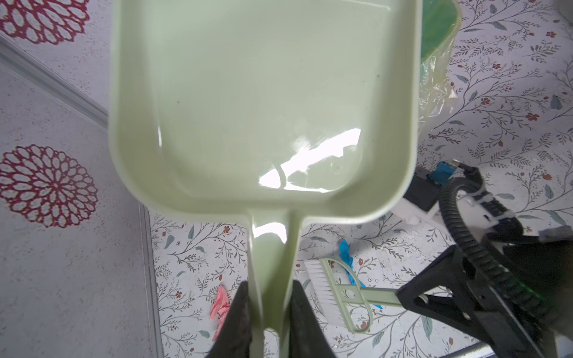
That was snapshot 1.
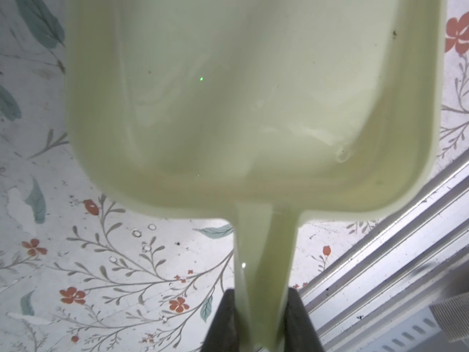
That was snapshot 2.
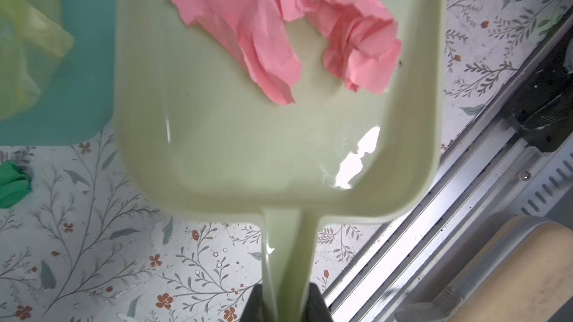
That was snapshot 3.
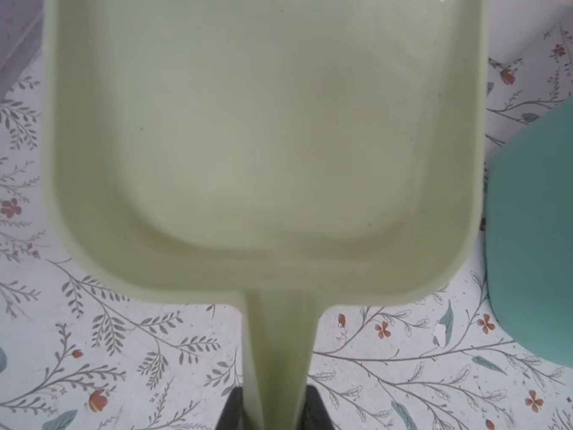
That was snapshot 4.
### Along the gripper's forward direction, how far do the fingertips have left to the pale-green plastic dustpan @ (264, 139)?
That'd be 2.1 inches.

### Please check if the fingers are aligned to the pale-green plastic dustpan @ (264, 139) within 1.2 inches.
No

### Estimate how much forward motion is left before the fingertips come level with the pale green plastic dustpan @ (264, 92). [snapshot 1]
About 1.6 inches, forward only.

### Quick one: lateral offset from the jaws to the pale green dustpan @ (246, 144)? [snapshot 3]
Something like 0.7 inches left.

